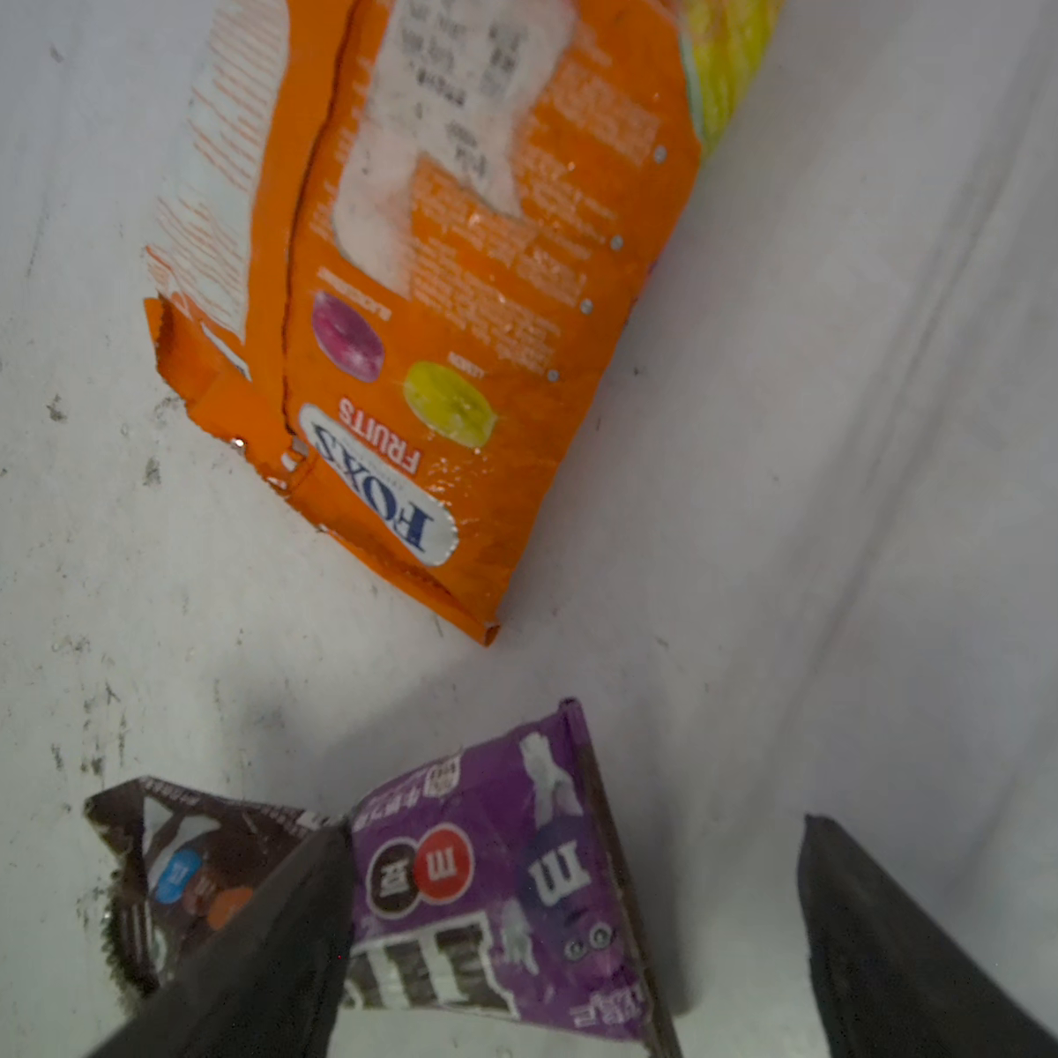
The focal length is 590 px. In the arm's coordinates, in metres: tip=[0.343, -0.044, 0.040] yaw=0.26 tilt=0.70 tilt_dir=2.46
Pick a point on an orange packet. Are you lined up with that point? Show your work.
Orange packet: pixel (433, 174)
Going straight down, the gripper lands at: (580, 830)
Offset right in the picture ~ -0.016 m
Offset up in the picture ~ 0.100 m
Picture right, in the arm's axes = (cos(yaw), sin(yaw)) = (cos(0.26), sin(0.26)) = (0.966, 0.257)
Picture up, in the arm's axes = (-sin(yaw), cos(yaw)) = (-0.257, 0.966)
Move = offset right * picture right + offset up * picture up = -0.016 * (0.966, 0.257) + 0.100 * (-0.257, 0.966) = (-0.041, 0.092) m
New position = tip + move = (0.343, -0.044) + (-0.041, 0.092) = (0.302, 0.048) m
Length of the move = sqrt((-0.041)**2 + 0.092**2) = 0.101 m
Lined up (within 0.02 m)? 0.101 >= 0.02, so no
